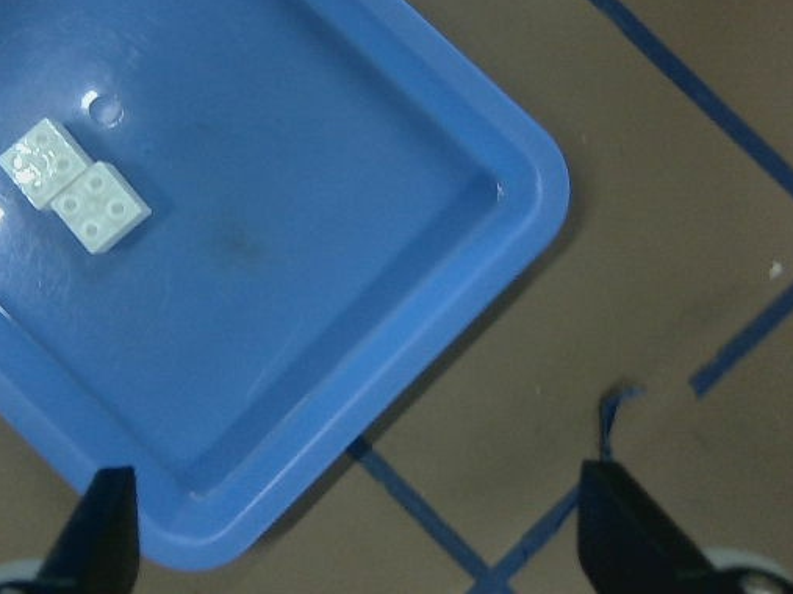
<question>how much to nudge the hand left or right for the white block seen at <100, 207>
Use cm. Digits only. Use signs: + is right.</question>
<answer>-10.7</answer>
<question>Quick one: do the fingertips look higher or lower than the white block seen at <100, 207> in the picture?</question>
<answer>lower</answer>
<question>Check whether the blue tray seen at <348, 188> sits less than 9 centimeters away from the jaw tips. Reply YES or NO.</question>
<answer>NO</answer>
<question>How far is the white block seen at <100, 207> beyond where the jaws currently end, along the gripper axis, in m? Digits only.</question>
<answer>0.190</answer>
